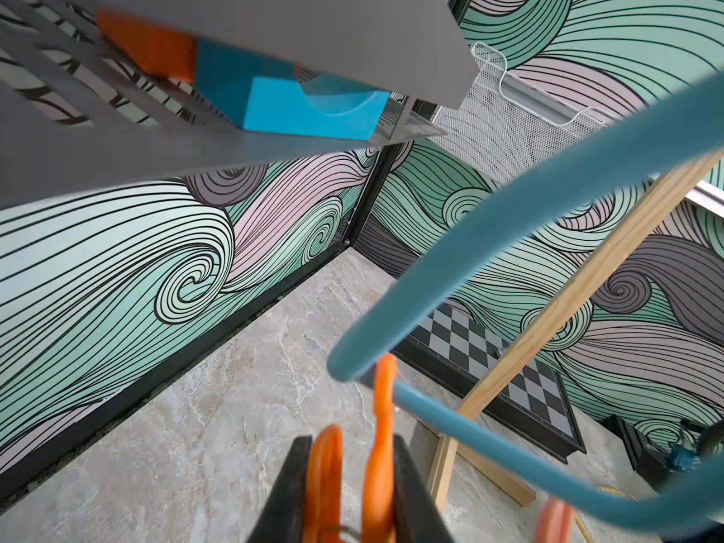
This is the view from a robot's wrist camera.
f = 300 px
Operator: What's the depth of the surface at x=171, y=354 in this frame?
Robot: 38.8 cm
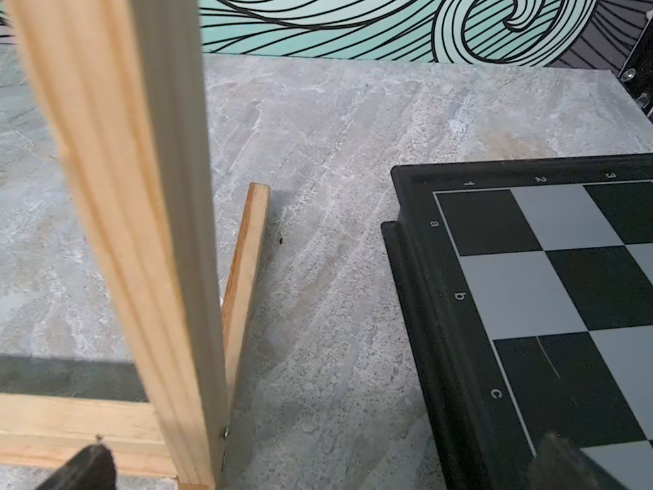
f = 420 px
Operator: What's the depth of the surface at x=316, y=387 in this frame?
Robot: 19.3 cm
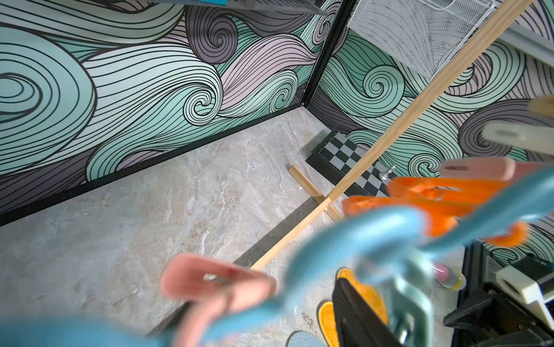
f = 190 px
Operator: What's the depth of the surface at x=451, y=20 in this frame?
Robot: 44.2 cm
